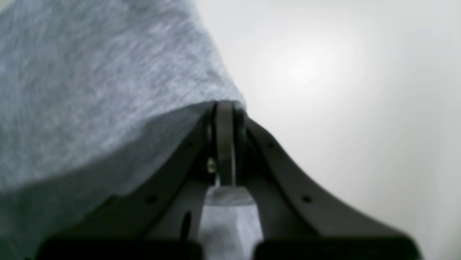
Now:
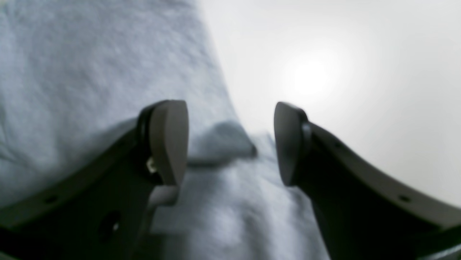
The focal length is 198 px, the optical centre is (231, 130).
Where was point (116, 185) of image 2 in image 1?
on the gripper
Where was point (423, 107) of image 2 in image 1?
[446, 137]
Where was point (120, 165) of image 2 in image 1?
on the gripper
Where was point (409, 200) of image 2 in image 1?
on the gripper
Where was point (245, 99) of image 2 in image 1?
hidden
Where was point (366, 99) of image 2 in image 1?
[395, 134]
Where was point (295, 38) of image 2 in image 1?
[324, 63]
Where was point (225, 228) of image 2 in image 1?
out of view
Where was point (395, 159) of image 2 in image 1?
[414, 194]
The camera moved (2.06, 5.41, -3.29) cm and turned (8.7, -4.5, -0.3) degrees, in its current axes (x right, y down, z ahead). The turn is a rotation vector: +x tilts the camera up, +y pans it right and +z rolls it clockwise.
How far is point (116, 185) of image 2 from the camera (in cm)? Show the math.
In image 1: it moves with the camera, so can't triangulate
Depth ≈ 6.9 cm
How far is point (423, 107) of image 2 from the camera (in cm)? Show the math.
In image 1: (446, 137)
Lens distortion: too large to triangulate
Depth ≈ 18.8 cm
